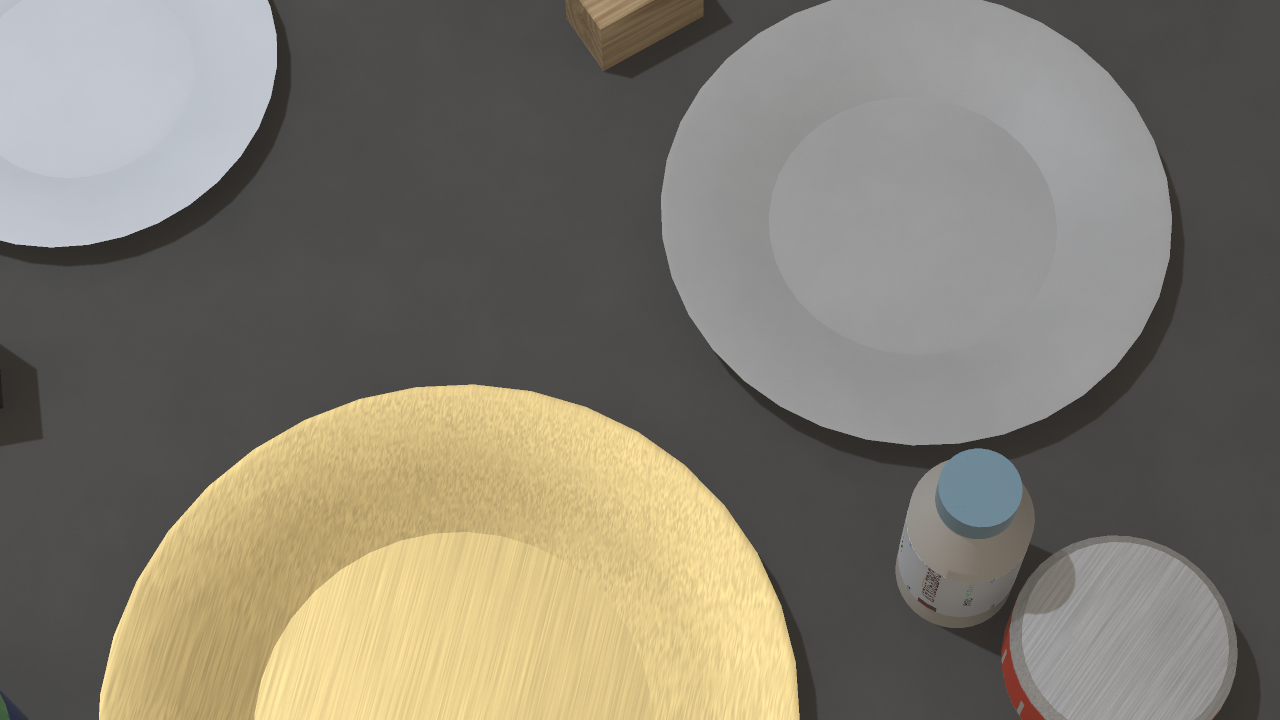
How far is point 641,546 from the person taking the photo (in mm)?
933

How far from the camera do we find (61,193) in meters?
1.00

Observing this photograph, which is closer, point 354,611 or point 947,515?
point 947,515

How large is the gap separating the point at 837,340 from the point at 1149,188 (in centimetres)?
14.5

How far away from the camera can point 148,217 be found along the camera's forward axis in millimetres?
993

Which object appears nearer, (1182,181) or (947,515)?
(947,515)

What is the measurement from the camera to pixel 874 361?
0.97 m

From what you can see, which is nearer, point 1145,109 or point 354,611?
point 354,611

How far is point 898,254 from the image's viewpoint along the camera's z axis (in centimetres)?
98.9

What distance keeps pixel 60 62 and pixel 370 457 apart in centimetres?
23.9

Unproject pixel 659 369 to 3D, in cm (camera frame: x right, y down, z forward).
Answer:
(0.8, 0.4, 97.5)

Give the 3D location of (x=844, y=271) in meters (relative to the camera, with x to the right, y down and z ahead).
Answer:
(0.085, -0.037, 0.986)

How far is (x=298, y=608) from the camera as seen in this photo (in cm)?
93.4

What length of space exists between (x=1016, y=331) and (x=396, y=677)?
0.29 m

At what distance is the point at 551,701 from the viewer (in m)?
0.92

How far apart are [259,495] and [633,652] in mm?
160

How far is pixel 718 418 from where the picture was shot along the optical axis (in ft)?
3.17
